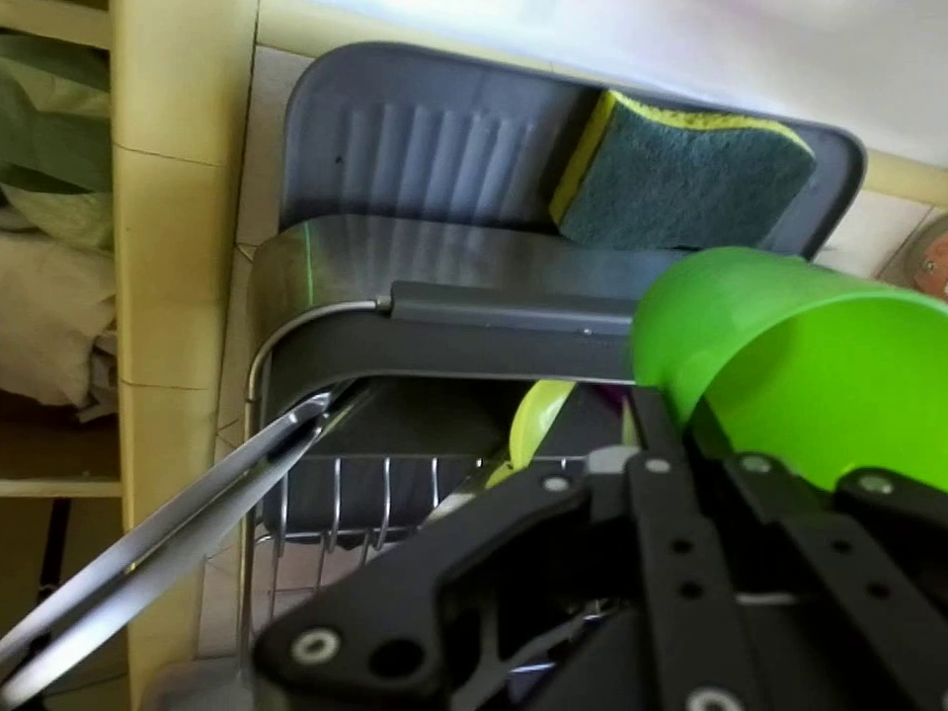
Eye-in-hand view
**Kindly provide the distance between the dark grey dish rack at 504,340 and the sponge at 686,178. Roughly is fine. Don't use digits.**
Thirteen centimetres

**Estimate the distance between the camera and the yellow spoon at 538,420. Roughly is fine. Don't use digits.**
Thirty centimetres

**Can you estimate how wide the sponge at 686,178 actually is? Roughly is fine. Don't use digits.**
Seven centimetres

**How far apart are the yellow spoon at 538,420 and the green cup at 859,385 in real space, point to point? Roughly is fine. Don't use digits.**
Fourteen centimetres

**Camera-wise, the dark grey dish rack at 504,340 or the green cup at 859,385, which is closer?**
The green cup

